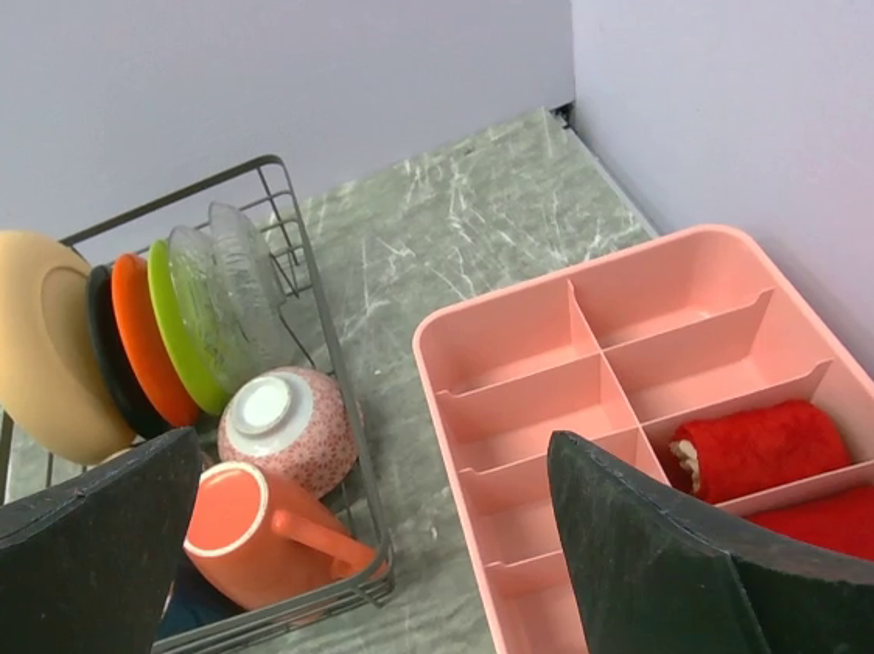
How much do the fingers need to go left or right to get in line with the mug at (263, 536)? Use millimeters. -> left by 64 millimeters
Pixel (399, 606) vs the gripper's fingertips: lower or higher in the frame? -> lower
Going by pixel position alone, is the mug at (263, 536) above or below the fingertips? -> below
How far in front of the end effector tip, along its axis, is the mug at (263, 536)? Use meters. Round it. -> 0.06 meters
